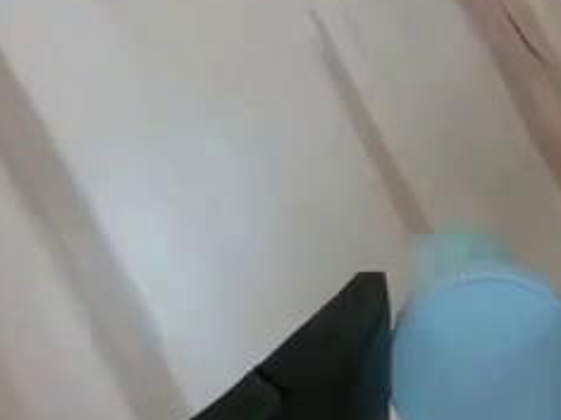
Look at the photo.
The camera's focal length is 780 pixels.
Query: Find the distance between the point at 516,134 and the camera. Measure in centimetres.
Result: approximately 17.7 centimetres
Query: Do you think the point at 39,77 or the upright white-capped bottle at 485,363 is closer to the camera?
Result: the upright white-capped bottle at 485,363
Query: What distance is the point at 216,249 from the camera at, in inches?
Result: approximately 7.6 inches
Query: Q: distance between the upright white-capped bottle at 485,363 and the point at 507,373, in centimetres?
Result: approximately 0.3 centimetres
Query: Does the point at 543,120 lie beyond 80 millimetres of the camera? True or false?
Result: true
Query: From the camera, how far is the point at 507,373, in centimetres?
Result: approximately 9.1 centimetres
